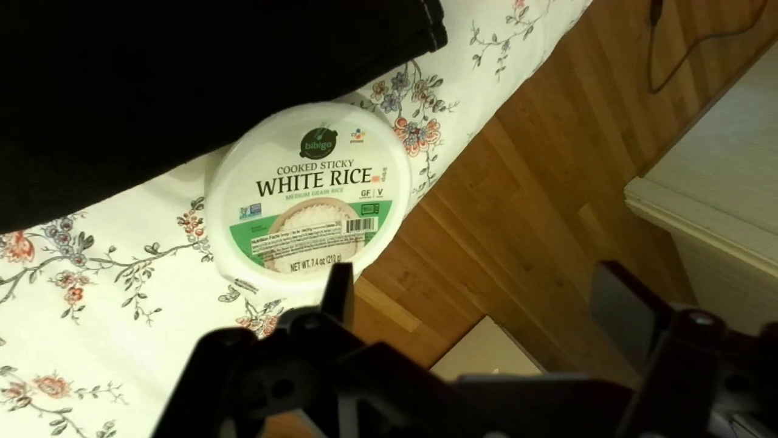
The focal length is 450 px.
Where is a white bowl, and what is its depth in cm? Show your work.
Pixel: (310, 194)
Edge pixels: (207, 227), (410, 166)
Span in the image = sqrt((410 - 207)^2 + (227 - 166)^2) = 212 px
Physical span: about 13.4 cm
Distance = focal length * physical span / span in the image = 450 * 13.4 / 212 = 28.4 cm
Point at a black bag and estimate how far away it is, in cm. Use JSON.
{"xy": [151, 91], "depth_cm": 21.3}
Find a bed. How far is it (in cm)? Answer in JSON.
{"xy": [103, 317], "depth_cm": 28.4}
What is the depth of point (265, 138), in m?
0.248
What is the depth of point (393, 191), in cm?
31.0
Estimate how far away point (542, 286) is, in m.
1.763
